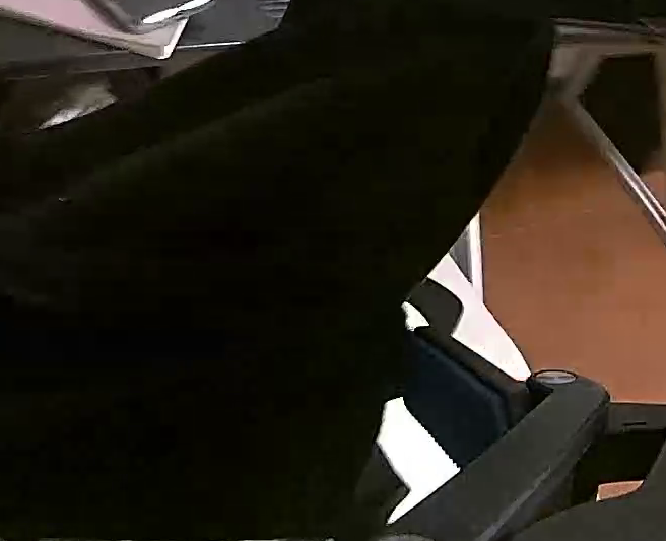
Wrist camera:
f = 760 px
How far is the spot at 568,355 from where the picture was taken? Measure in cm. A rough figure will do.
145 centimeters.
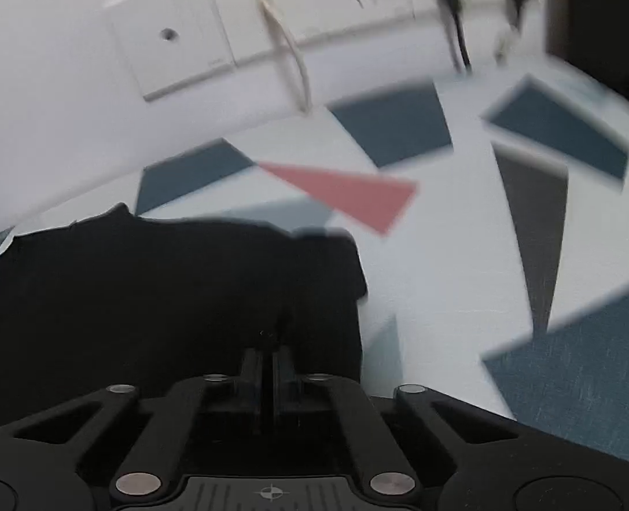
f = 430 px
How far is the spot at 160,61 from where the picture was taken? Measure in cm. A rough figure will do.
32 centimeters.
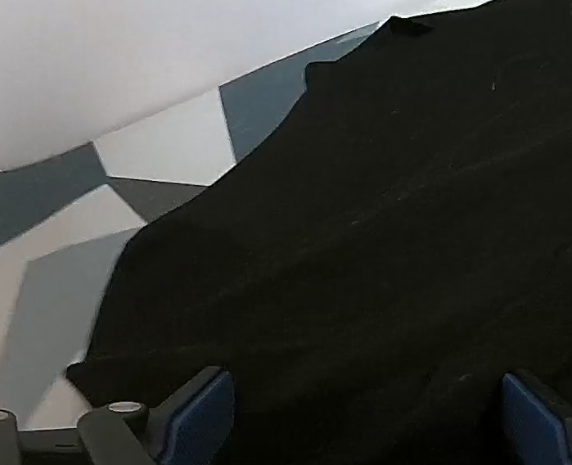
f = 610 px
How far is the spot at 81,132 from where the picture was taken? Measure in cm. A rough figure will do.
41 centimeters.
